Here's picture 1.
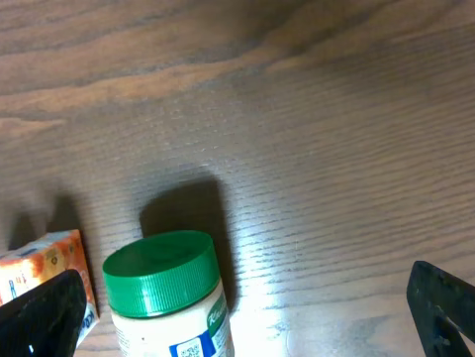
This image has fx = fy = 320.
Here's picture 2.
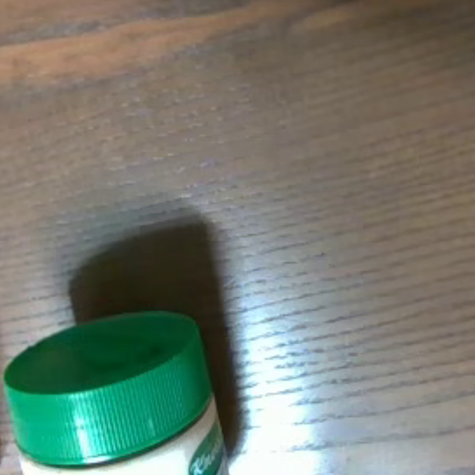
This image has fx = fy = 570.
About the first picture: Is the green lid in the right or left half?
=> left
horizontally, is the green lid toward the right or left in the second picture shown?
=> left
